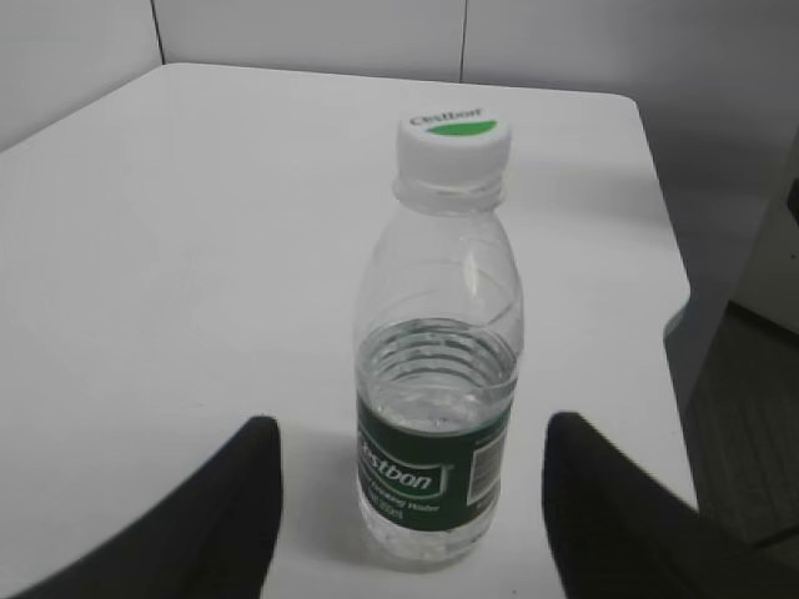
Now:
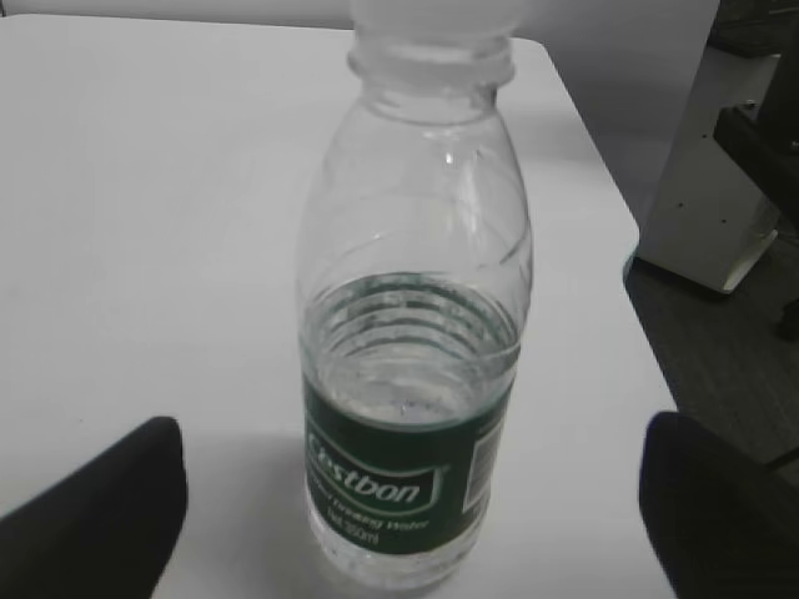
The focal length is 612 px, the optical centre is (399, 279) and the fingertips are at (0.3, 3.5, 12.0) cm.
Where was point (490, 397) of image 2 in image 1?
[492, 417]
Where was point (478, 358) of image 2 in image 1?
[492, 387]
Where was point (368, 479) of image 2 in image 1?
[395, 468]
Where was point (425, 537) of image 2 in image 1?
[437, 518]
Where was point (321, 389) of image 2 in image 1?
[368, 403]
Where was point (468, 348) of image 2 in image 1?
[486, 380]
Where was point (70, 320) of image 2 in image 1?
[196, 328]
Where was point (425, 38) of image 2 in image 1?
[440, 181]
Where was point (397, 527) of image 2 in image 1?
[415, 507]
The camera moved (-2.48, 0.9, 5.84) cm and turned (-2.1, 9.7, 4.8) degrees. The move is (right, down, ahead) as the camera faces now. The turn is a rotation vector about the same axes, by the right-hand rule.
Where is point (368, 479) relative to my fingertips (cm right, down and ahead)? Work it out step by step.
Match in image 1: (395, 468)
Lens distortion: small
Without the rotation = (395, 468) rotated by (2.1, -9.7, -4.8) degrees = (306, 450)
Shift in x = 306 - 368 = -62 px
Pixels from centre = 306 - 399 = -93 px
Depth = (focal length * move right - pixels from centre * move ahead) / shift = (612 * (-2.48) - (-93) * 5.84) / (-62) = (-1517.76 - (-543.12)) / (-62) = -974.64 / (-62) = 15.7 cm
Right of the camera = (x - centre x) * depth / focal length = (368 - 399) * 15.7 / 612 = -0.8 cm
Down from the camera = (y - centre y) * depth / focal length = (479 - 279) * 15.7 / 612 = 5.1 cm
From the fingertips = (right, down, depth) - fingertips = (-0.8, 5.1, 15.7) - (0.3, 3.5, 12.0) = (-1.1, 1.6, 3.7) cm
Between the fingers? no
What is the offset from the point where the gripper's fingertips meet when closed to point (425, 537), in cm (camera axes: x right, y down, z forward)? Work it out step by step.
Match in image 1: (437, 518)
Lens distortion: small
Without the rotation = (437, 518) rotated by (2.1, -9.7, -4.8) degrees = (352, 493)
Shift in x = 352 - 425 = -73 px
Pixels from centre = 352 - 399 = -47 px
Depth = (focal length * move right - pixels from centre * move ahead) / shift = (612 * (-2.48) - (-47) * 5.84) / (-73) = (-1517.76 - (-274.48)) / (-73) = -1243.28 / (-73) = 17.0 cm
Right of the camera = (x - centre x) * depth / focal length = (425 - 399) * 17.0 / 612 = 0.7 cm
Down from the camera = (y - centre y) * depth / focal length = (537 - 279) * 17.0 / 612 = 7.2 cm
From the fingertips = (right, down, depth) - fingertips = (0.7, 7.2, 17.0) - (0.3, 3.5, 12.0) = (0.4, 3.7, 5.0) cm
Between the fingers? no
